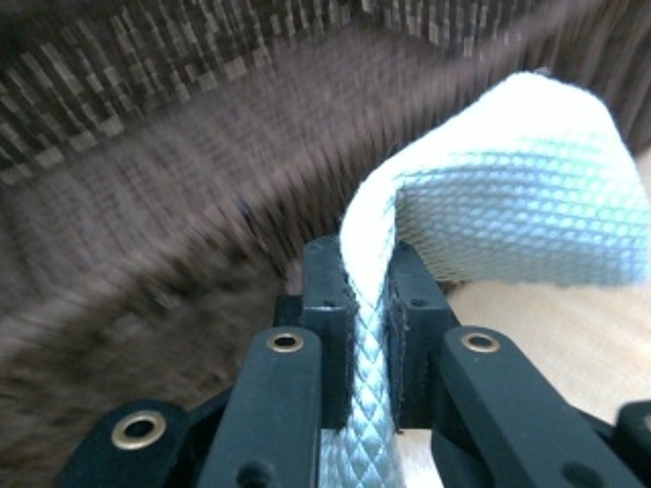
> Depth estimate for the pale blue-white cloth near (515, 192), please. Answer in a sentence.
The camera sees the pale blue-white cloth near (515, 192) at a depth of 93 millimeters.
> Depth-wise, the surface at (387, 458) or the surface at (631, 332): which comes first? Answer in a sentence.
Of the surface at (631, 332) and the surface at (387, 458), the one nearer the lens is the surface at (387, 458).
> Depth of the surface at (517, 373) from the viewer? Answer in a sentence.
Measured from the camera, the surface at (517, 373) is 62 millimeters away.
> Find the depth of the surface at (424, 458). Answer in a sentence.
The distance from the camera to the surface at (424, 458) is 167 millimeters.
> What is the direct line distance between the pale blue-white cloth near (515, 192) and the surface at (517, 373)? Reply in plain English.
Straight-line distance, the pale blue-white cloth near (515, 192) to the surface at (517, 373): 44 millimeters.
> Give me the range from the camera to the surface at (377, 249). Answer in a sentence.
Relative to the camera, the surface at (377, 249) sits at a depth of 91 millimeters.
